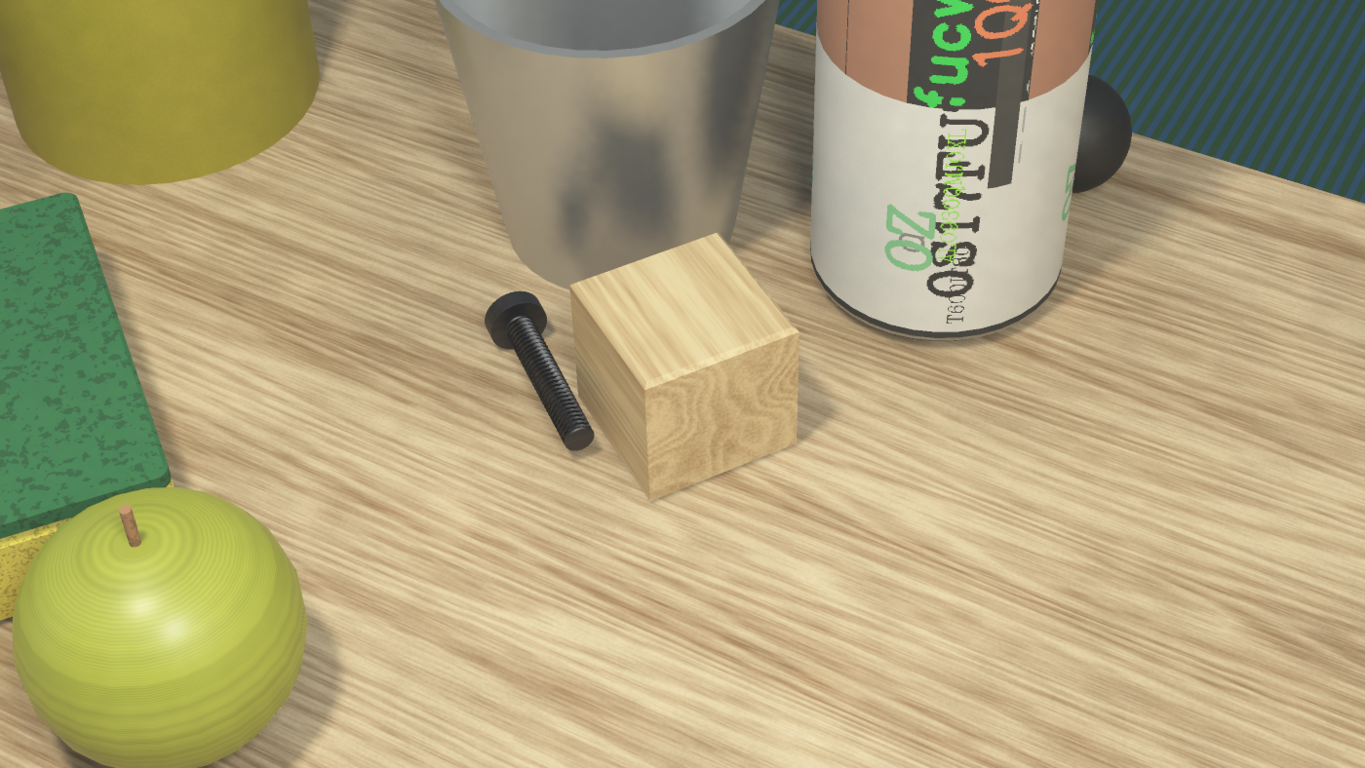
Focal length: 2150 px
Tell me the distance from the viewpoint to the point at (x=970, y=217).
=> 0.516 m.
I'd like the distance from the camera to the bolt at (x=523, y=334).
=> 0.539 m from the camera.
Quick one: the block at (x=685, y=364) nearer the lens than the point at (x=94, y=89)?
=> yes
